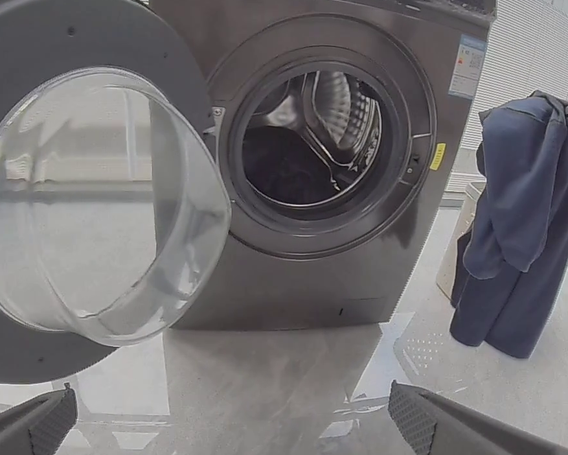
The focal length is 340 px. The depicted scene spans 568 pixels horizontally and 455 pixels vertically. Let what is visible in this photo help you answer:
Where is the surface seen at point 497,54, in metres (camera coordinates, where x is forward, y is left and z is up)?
(1.397, -1.052, 0.807)

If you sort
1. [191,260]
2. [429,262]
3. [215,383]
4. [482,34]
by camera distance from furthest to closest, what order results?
[429,262] > [215,383] > [482,34] > [191,260]

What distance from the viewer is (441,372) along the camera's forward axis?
78.7cm

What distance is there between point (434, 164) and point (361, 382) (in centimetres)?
49.3

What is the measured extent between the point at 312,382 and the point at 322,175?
0.462 metres

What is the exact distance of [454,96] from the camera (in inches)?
22.65

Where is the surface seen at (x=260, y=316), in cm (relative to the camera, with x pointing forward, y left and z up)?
(77.2, 5.1, -20.8)

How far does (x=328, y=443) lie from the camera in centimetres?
59.6

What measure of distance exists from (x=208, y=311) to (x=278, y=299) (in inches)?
6.23

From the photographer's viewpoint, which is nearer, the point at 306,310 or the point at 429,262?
the point at 306,310

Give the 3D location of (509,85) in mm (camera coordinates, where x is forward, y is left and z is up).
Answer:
(1500, -1167, 702)

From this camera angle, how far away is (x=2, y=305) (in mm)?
236

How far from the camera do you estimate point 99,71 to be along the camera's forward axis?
0.868ft

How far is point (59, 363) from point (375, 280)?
0.662 m

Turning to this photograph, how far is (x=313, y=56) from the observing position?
49.9 centimetres

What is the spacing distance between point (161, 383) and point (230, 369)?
15.3 cm

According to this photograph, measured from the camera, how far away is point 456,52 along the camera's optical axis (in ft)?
1.740

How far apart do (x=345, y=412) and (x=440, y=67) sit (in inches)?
27.05

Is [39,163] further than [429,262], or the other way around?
[429,262]

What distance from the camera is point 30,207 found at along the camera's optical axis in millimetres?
242

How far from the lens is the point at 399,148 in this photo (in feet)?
2.028

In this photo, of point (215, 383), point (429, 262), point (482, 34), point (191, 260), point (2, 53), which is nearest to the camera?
point (2, 53)
